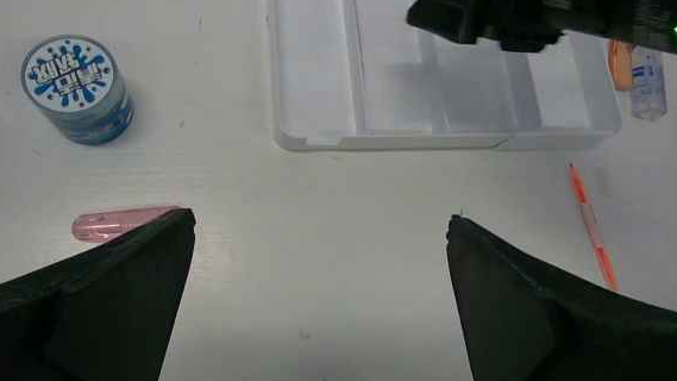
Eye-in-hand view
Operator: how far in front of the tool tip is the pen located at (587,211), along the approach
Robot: 0.200 m
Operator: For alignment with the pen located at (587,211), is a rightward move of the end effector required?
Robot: yes
